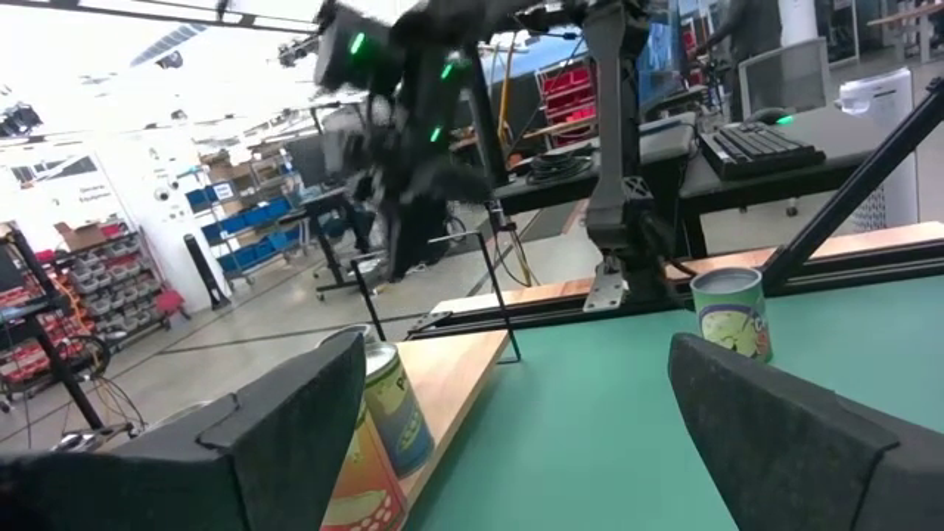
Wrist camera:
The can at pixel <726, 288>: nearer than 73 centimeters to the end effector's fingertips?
yes

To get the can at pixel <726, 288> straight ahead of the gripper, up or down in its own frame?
down

